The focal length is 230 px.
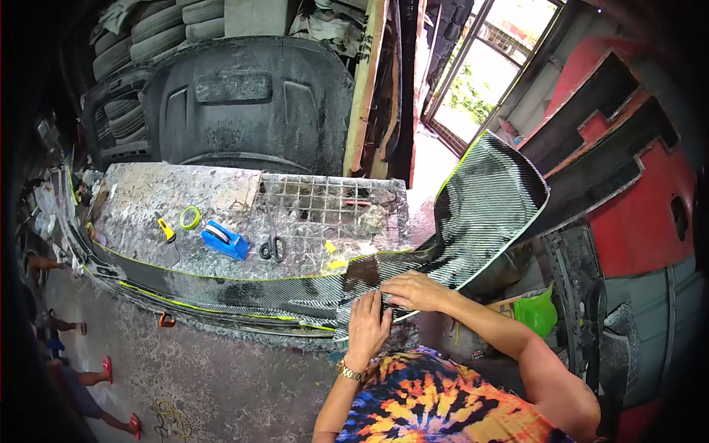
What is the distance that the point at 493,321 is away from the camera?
0.35 meters

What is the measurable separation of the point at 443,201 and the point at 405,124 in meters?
1.11

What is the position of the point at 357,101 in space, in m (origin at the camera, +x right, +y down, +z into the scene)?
(-0.046, -0.688, 1.185)

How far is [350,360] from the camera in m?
0.40

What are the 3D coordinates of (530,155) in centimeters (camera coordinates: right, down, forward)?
(96.6, -37.8, 102.7)

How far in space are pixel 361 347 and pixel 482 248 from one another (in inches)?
13.67

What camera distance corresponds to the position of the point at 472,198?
0.49 meters

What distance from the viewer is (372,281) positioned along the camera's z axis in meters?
0.53

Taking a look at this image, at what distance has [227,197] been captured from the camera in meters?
0.74

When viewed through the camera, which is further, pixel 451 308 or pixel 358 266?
pixel 358 266

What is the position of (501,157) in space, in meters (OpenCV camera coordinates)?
(0.326, -0.151, 0.458)

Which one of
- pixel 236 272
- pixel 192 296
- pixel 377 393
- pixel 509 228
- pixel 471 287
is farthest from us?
pixel 471 287

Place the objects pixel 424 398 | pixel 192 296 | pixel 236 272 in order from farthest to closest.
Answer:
1. pixel 236 272
2. pixel 192 296
3. pixel 424 398

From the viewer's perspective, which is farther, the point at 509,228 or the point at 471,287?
the point at 471,287

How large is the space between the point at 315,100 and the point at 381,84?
1.644ft

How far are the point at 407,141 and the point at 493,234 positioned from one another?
124.2 cm

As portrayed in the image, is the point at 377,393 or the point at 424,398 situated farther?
the point at 377,393

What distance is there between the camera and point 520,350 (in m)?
0.30

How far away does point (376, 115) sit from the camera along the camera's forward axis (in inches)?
60.79

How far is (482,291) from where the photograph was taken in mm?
1517

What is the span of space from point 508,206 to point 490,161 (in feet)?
0.38

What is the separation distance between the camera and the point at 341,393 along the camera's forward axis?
36.4 centimetres

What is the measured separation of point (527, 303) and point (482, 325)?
36.36 inches
